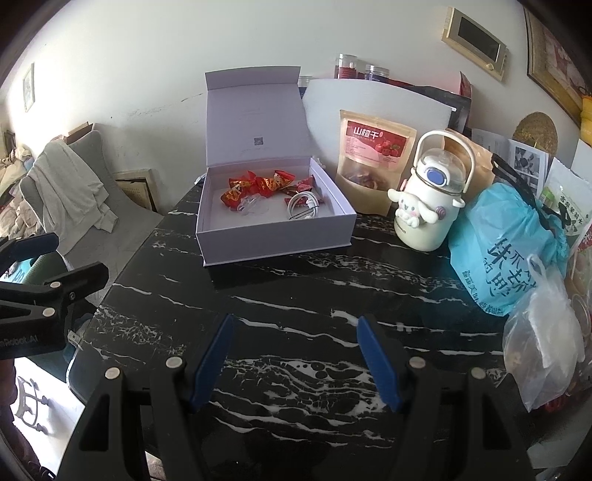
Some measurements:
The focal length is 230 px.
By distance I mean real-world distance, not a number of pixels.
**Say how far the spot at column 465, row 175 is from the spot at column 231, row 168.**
About 0.425 m

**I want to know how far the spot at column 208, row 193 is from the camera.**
About 0.392 m

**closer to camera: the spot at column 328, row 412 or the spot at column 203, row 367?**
The spot at column 203, row 367

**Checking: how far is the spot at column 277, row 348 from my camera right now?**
About 0.231 m

